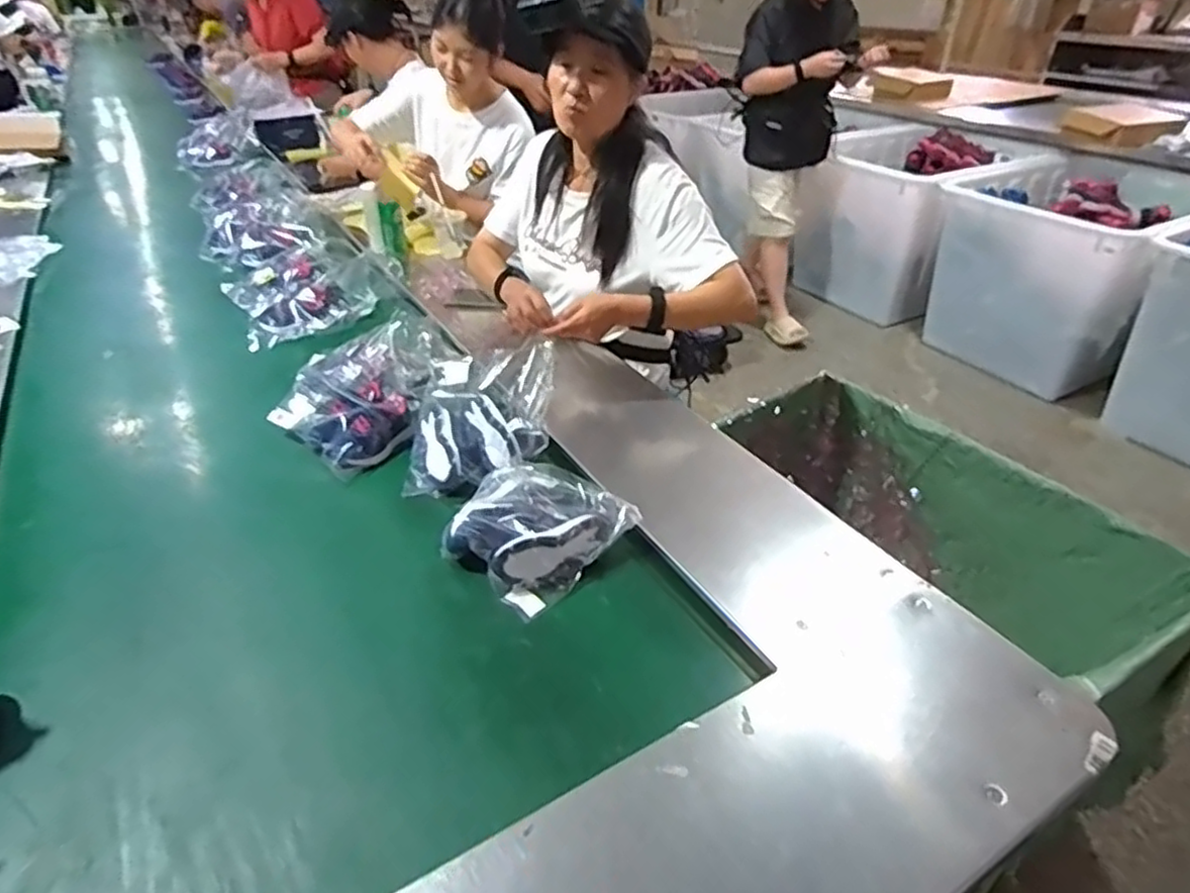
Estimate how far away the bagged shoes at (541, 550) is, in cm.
95.7
